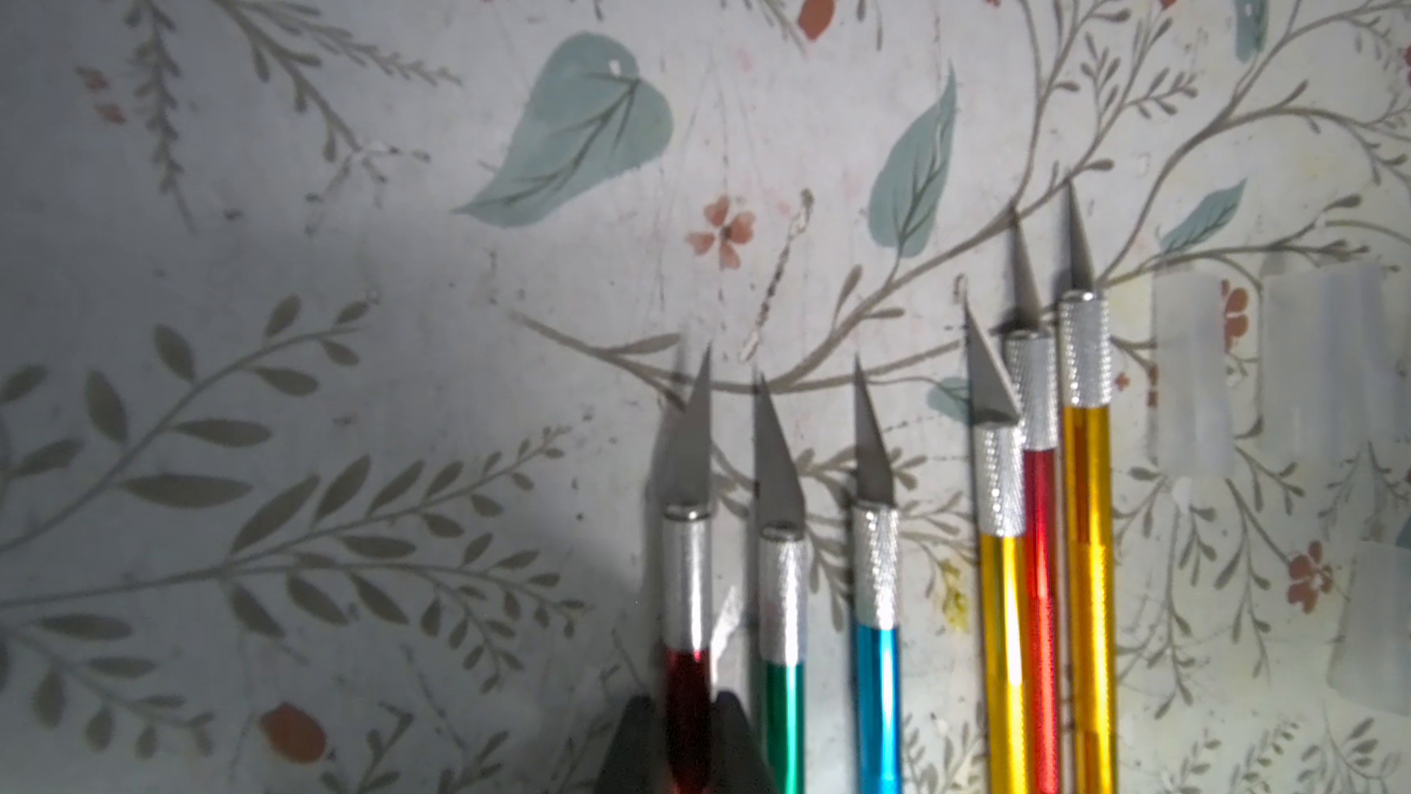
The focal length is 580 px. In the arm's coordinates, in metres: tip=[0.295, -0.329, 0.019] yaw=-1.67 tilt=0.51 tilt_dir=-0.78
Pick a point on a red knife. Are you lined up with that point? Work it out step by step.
Red knife: pixel (686, 575)
Where the gripper would land: (676, 721)
Gap right in the image ≈ 0.002 m
Gap up in the image ≈ 0.024 m
Image right, in the arm's axes = (cos(yaw), sin(yaw)) = (cos(-1.67), sin(-1.67)) = (-0.099, -0.995)
Image up, in the arm's axes = (-sin(yaw), cos(yaw)) = (0.995, -0.099)
Move = gap right × image right + gap up × image up = 0.002 × (-0.099, -0.995) + 0.024 × (0.995, -0.099) = (0.024, -0.004) m
New position = tip + move = (0.295, -0.329) + (0.024, -0.004) = (0.319, -0.333) m
Distance to move = √(0.024² + (-0.004)²) = 0.024 m
Lined up (within 0.02 m)? 0.024 ≥ 0.02, so no
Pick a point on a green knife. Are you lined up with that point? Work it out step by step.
Green knife: pixel (782, 681)
Where the gripper would land: (676, 721)
Gap right in the image ≈ 0.018 m
Gap up in the image ≈ 0.006 m
Image right, in the arm's axes = (cos(yaw), sin(yaw)) = (cos(-1.67), sin(-1.67)) = (-0.099, -0.995)
Image up, in the arm's axes = (-sin(yaw), cos(yaw)) = (0.995, -0.099)
Move = gap right × image right + gap up × image up = 0.018 × (-0.099, -0.995) + 0.006 × (0.995, -0.099) = (0.004, -0.019) m
New position = tip + move = (0.295, -0.329) + (0.004, -0.019) = (0.299, -0.348) m
Distance to move = √(0.004² + (-0.019)²) = 0.019 m
Lined up (within 0.02 m)? 0.019 < 0.02, so yes
